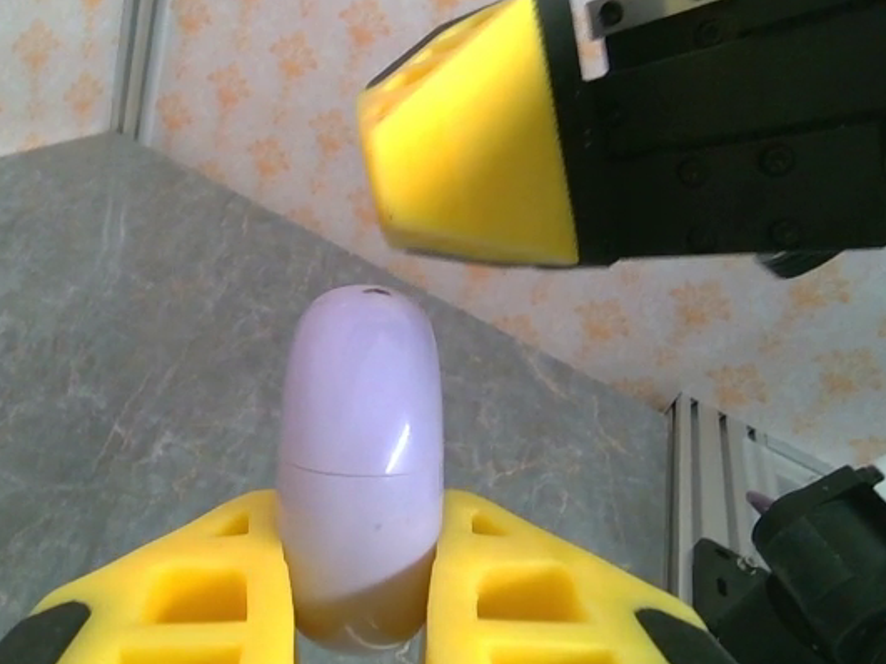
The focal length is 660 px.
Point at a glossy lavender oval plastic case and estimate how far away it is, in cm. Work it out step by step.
Location: (359, 456)
Opposite edges: (279, 467), (443, 467)
Apparent size = 443 - 279 = 164 px
Actual size: about 1.9 cm
Depth = focal length * actual size / apparent size = 660 * 1.9 / 164 = 7.6 cm
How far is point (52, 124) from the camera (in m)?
0.749
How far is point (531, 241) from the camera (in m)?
0.129
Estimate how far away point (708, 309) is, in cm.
63.8
